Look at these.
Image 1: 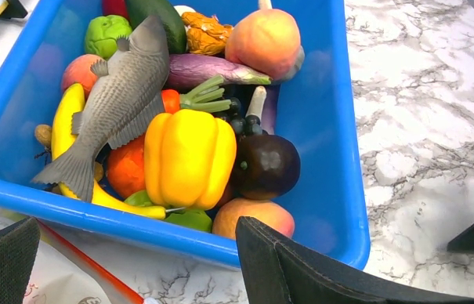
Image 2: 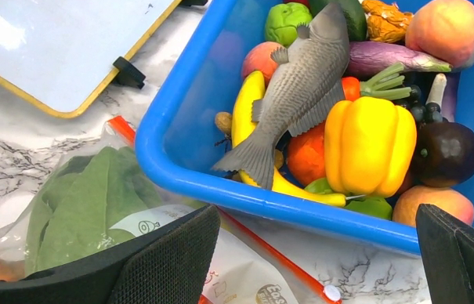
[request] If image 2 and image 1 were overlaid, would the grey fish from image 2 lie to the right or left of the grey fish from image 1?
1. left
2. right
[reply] 2
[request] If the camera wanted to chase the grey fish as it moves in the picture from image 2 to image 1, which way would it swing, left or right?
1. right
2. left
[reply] 2
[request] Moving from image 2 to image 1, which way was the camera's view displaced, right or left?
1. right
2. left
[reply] 1
